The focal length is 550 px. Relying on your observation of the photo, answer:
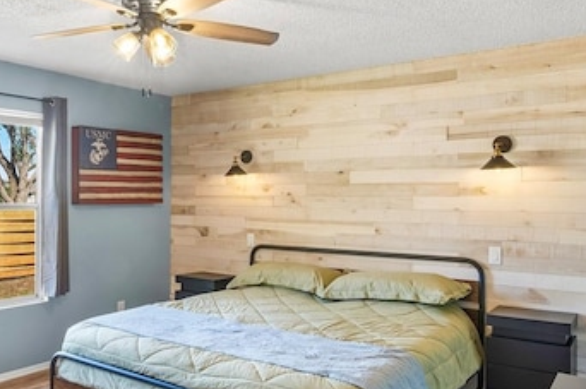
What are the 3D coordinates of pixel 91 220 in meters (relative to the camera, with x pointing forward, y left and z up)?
(4.85, 1.86, -0.24)

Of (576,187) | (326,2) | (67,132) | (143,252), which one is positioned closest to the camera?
(326,2)

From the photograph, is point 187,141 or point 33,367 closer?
point 33,367

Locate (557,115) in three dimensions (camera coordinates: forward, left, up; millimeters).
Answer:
(3977, -1749, 524)

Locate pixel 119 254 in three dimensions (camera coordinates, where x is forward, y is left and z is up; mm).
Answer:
(5143, 1694, -583)

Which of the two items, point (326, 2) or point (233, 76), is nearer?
point (326, 2)

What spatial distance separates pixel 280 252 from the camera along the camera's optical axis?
5.11 metres

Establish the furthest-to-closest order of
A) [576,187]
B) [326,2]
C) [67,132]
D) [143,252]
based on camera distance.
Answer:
1. [143,252]
2. [67,132]
3. [576,187]
4. [326,2]

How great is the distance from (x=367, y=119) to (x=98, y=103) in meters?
2.46

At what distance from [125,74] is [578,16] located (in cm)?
339

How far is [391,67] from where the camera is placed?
4.59 m

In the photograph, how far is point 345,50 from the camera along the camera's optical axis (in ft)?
13.5

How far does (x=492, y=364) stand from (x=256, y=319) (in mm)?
1542

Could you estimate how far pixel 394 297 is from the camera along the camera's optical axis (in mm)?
4044

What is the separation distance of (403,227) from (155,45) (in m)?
2.68

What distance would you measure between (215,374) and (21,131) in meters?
2.94

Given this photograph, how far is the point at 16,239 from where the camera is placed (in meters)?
4.32

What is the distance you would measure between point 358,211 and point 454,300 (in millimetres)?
1067

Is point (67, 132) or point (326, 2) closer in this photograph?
point (326, 2)

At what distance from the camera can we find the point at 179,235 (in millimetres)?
5740

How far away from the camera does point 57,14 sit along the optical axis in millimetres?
3104

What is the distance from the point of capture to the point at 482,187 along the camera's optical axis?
4.21m

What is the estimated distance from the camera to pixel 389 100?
457cm
